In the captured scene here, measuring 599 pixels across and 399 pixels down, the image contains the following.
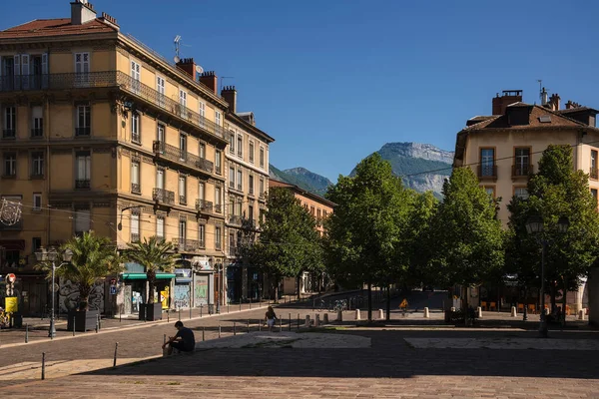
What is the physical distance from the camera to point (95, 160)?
4647 cm

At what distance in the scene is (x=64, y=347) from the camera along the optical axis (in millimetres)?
27750

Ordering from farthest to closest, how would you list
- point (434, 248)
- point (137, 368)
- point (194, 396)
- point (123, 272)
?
point (123, 272) → point (434, 248) → point (137, 368) → point (194, 396)

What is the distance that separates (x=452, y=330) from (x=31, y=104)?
106 feet

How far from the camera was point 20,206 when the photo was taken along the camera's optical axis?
46.6 m

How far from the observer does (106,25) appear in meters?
47.5

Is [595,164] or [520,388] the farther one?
[595,164]

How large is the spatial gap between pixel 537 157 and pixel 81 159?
33274 millimetres

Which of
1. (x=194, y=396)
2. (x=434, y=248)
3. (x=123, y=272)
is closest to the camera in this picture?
(x=194, y=396)

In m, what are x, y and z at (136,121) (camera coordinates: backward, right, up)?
(-49.16, -11.58, 5.56)

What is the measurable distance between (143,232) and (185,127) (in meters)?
11.2

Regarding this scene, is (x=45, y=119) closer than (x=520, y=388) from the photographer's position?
No

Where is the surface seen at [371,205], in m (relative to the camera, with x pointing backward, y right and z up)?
(-41.19, 4.30, -0.39)

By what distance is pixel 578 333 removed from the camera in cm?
3203

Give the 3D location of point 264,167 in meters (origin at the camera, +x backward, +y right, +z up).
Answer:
(-77.94, -3.98, 3.65)

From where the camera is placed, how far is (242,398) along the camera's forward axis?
542 inches

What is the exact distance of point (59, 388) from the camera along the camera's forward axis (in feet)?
50.4

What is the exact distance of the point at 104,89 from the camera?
152ft

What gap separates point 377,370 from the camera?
17828mm

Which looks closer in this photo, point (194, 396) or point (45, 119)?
point (194, 396)

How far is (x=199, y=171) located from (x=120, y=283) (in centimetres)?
1462

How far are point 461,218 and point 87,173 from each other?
980 inches

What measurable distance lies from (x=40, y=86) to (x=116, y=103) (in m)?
5.72
